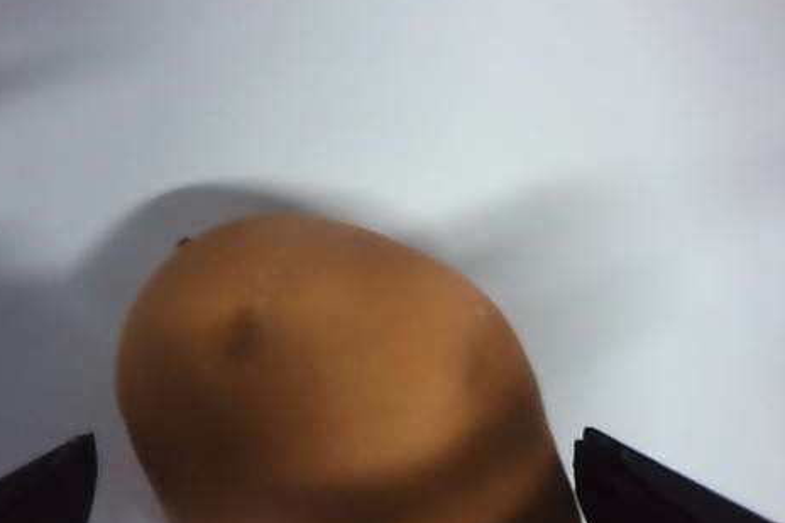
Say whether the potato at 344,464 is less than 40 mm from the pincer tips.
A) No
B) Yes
B
